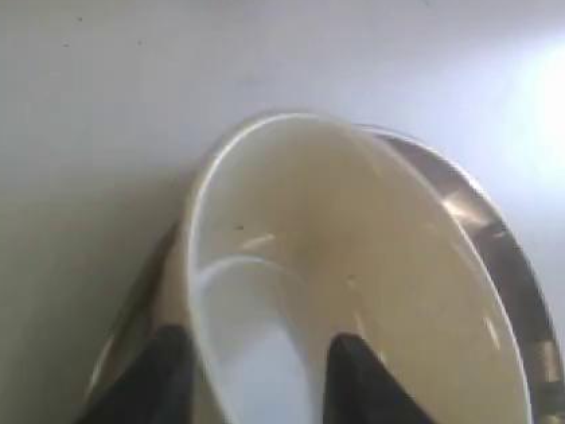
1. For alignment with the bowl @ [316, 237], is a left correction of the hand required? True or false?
false
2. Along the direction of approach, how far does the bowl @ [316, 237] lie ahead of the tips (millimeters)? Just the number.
112
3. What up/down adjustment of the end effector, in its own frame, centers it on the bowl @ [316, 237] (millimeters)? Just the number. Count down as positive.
20
